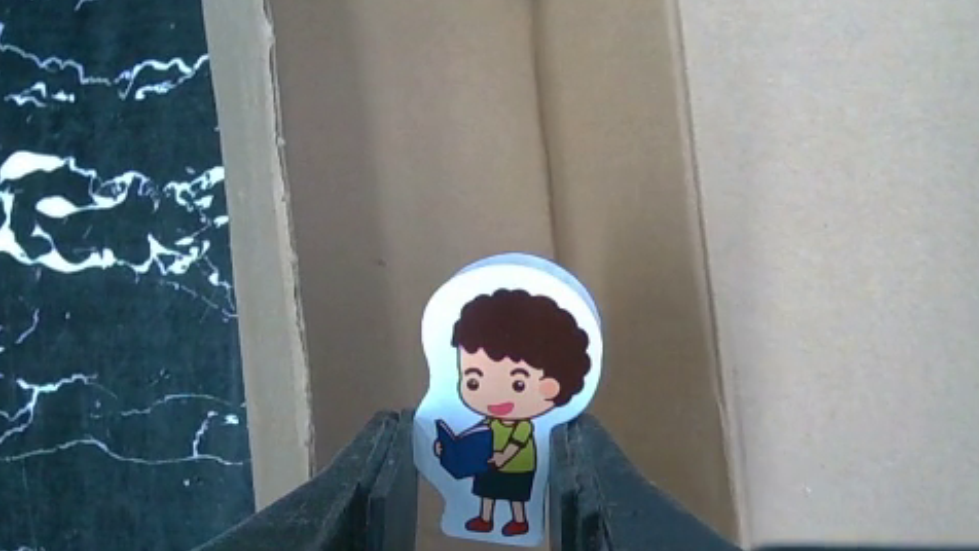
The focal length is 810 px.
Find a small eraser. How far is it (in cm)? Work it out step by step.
Location: (513, 327)
Opposite edges: (496, 541), (519, 256)
Size in the image = √((519 - 496)² + (541 - 256)²) = 286 px
Real size ≈ 4.8 cm
Distance = focal length · real size / size in the image = 810 · 4.8 / 286 = 13.6 cm
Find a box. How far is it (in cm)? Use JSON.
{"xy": [838, 112], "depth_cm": 21.0}
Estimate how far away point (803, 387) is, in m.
0.211
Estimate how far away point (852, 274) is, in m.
0.209
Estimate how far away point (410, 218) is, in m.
0.229
